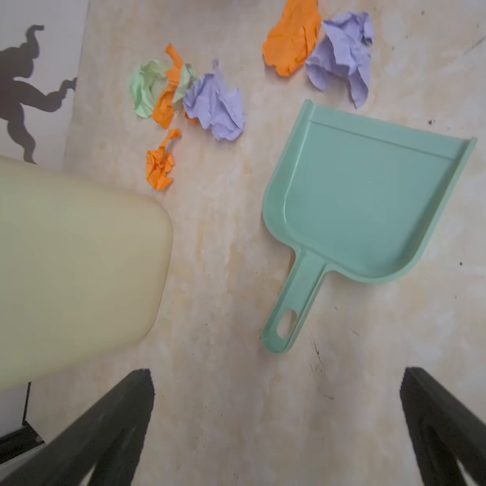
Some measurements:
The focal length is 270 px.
[request] To be placed on the teal dustpan, does the lilac scrap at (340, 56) have to go down or up in the frame?
a. up
b. down
[reply] b.
[request] Holding the gripper in place, would the teal dustpan need a rightward shift to come in line with it?
a. Yes
b. No
[reply] b.
[request] Horizontally in the frame, is the hand to the right or left of the lilac scrap?
a. right
b. left
[reply] b.
